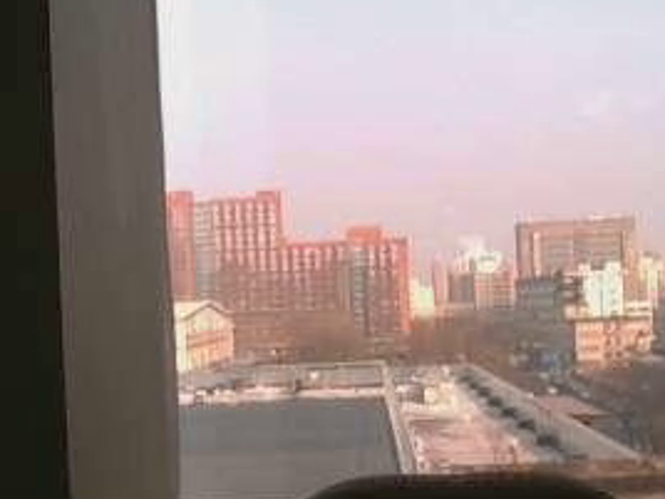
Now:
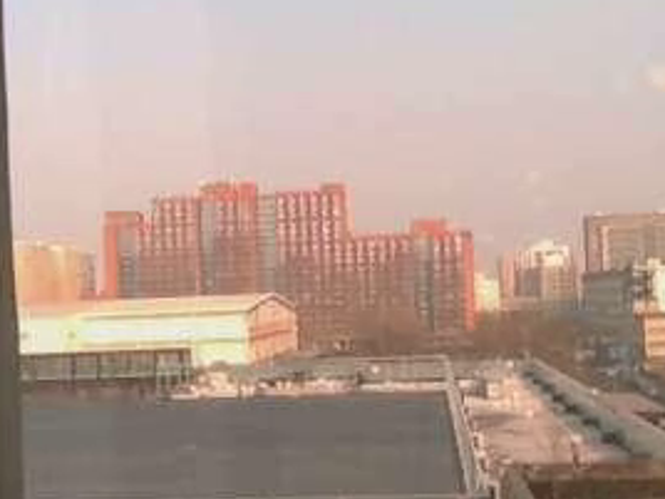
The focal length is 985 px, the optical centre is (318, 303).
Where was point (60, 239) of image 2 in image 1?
out of view
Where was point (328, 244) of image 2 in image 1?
[264, 251]
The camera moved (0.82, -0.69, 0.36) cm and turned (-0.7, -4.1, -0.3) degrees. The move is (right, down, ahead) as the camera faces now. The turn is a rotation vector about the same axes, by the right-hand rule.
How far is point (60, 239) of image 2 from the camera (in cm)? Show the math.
In image 1: out of view, so can't triangulate
Depth by eye ~ 115.1 cm
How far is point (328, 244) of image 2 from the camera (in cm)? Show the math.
In image 1: (264, 251)
Lens distortion: small
Without the rotation = (264, 251) rotated by (0.7, 4.1, 0.3) degrees = (335, 239)
Parallax in x = 335 - 328 = 7 px, too small to triangulate
Depth by eye ~ 115.3 cm
